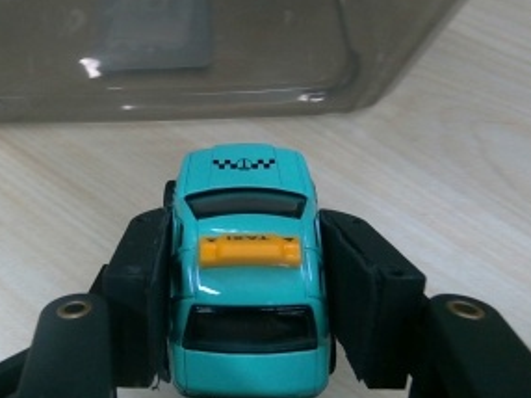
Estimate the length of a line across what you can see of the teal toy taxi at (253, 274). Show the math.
Real size ≈ 2.9 cm
Opposite edges: (171, 278), (318, 271)
Size in pixels = √((318 - 171)² + (278 - 271)²) = 147 px
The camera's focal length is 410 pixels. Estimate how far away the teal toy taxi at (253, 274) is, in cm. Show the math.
Distance = focal length · real size / size in pixels = 410 · 2.9 / 147 = 8.1 cm
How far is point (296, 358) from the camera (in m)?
0.076
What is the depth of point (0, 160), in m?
0.158
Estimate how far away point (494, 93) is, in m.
0.165
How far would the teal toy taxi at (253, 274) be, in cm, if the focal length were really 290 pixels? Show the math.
Distance = focal length · real size / size in pixels = 290 · 2.9 / 147 = 5.7 cm
